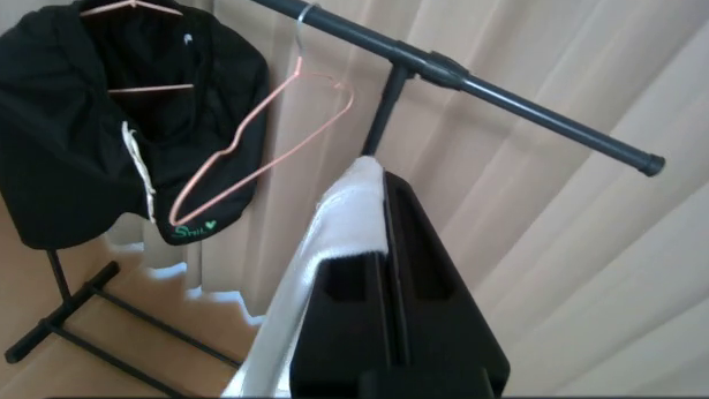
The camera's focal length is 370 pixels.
> Does the camera see the spot at (244, 78) from a shorter distance than the spot at (17, 301)?
Yes.
> Does the camera see the spot at (67, 67) from a shorter distance than the spot at (407, 138)?
Yes.
> Does the camera see the spot at (480, 93) from a shorter distance than the spot at (453, 92)?
Yes.
> How far away from the viewer does the spot at (349, 90) sit? (in cm)
Approx. 79.4 centimetres.
> The spot at (349, 90) from the spot at (453, 92), distance? (in cm)
Approx. 21.2 centimetres.
> How far would I have to move to get from the spot at (244, 78) to the spot at (407, 138) in a straight line? (in cm)
Approx. 35.3 centimetres.
